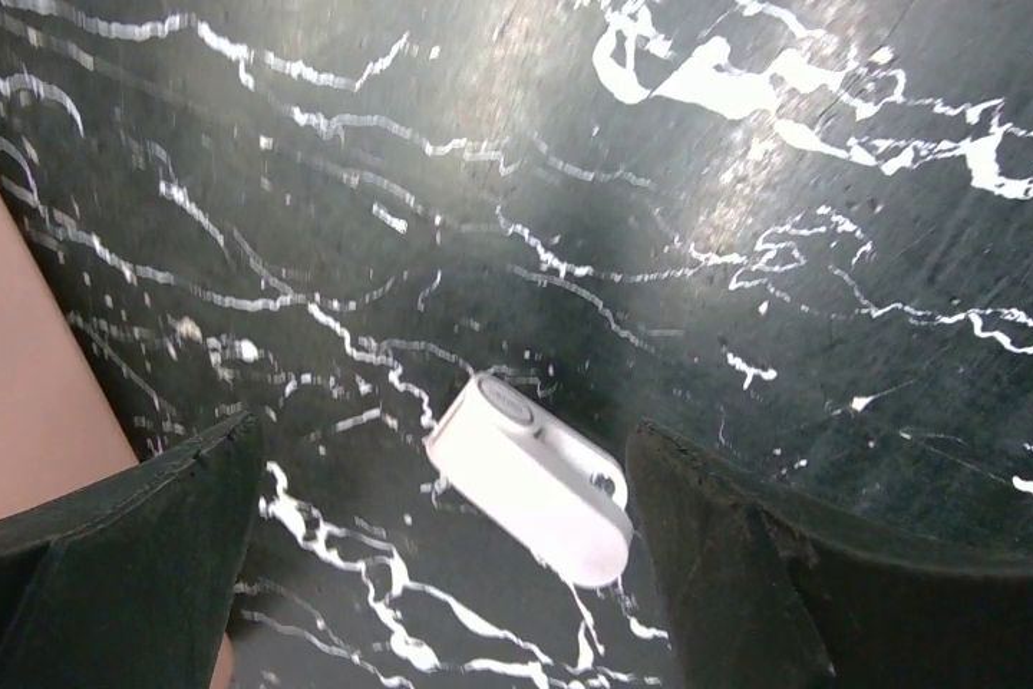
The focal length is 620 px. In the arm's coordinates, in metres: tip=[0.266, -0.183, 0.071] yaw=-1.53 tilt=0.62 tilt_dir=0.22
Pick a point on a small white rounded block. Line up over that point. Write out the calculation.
Small white rounded block: at (531, 478)
Where the gripper would land: (468, 360)
Gap right in the image: about 0.022 m
Gap up in the image: about -0.024 m
Image right, in the arm's axes = (cos(yaw), sin(yaw)) = (cos(-1.53), sin(-1.53)) = (0.041, -0.999)
Image up, in the arm's axes = (-sin(yaw), cos(yaw)) = (0.999, 0.041)
Move = gap right * image right + gap up * image up = 0.022 * (0.041, -0.999) + (-0.024) * (0.999, 0.041) = (-0.023, -0.023) m
Goal = tip + move = (0.266, -0.183) + (-0.023, -0.023) = (0.243, -0.206) m
Distance to move = sqrt((-0.023)^2 + (-0.023)^2) = 0.033 m
Already lined up (within 0.02 m)? 0.033 >= 0.02, so no
